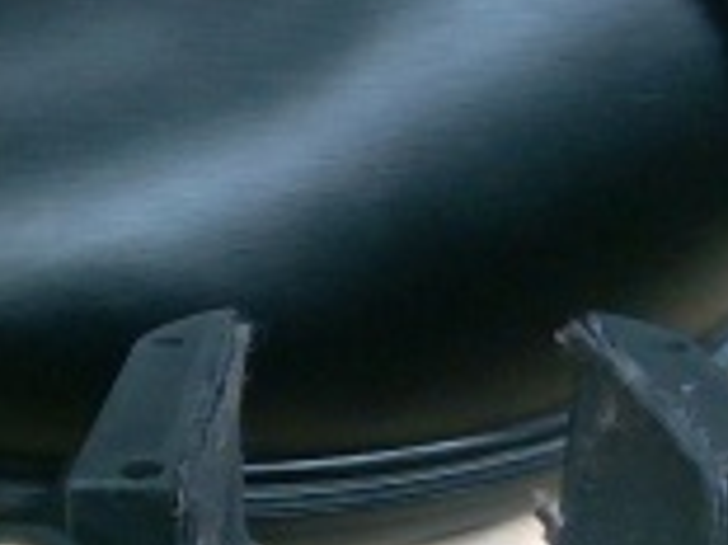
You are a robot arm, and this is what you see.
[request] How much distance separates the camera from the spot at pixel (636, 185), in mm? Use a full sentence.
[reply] The distance from the camera to the spot at pixel (636, 185) is 132 millimeters.
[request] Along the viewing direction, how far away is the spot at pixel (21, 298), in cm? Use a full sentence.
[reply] Seen from the camera, the spot at pixel (21, 298) lies at a depth of 10.9 centimeters.
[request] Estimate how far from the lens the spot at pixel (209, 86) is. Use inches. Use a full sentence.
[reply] The distance from the camera to the spot at pixel (209, 86) is 4.8 inches.
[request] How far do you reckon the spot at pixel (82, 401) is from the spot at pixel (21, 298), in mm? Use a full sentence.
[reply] The distance from the spot at pixel (82, 401) to the spot at pixel (21, 298) is 16 millimeters.
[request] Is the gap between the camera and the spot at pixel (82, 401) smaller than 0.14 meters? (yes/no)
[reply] yes
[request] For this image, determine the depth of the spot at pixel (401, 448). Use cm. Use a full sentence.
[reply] The distance between the lens and the spot at pixel (401, 448) is 12.3 centimeters.
